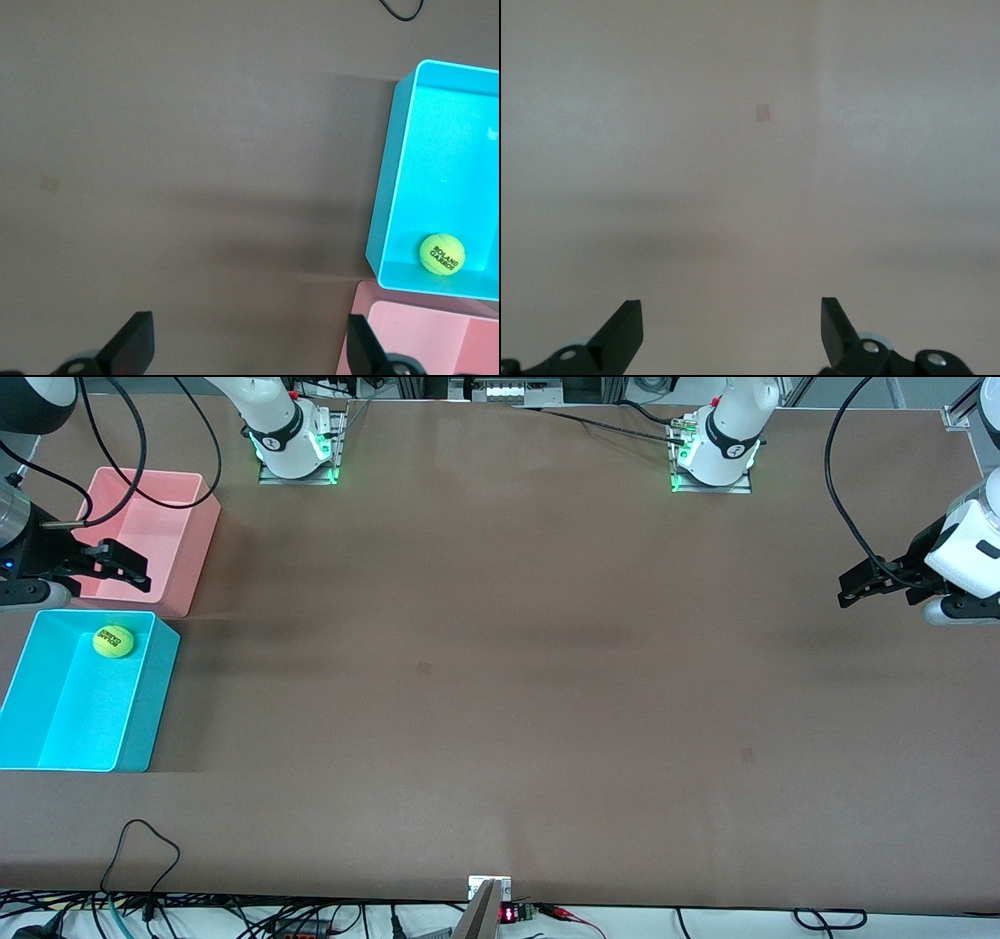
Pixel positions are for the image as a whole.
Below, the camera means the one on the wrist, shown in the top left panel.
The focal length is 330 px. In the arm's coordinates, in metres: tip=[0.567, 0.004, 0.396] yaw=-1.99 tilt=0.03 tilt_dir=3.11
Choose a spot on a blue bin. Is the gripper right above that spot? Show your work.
Blue bin: at (388, 208)
Going straight down, the gripper lands at: (263, 203)
Offset right in the picture ~ 0.183 m
Offset up in the picture ~ 0.002 m
Picture right, in the arm's axes = (cos(yaw), sin(yaw)) = (cos(-1.99), sin(-1.99)) = (-0.407, -0.913)
Picture up, in the arm's axes = (-sin(yaw), cos(yaw)) = (0.913, -0.407)
Move = offset right * picture right + offset up * picture up = 0.183 * (-0.407, -0.913) + 0.002 * (0.913, -0.407) = (-0.073, -0.168) m
Target = tip + move = (0.567, 0.004) + (-0.073, -0.168) = (0.494, -0.164) m
Distance to move = sqrt((-0.073)**2 + (-0.168)**2) = 0.183 m
Lined up (within 0.02 m)? 0.183 >= 0.02, so no
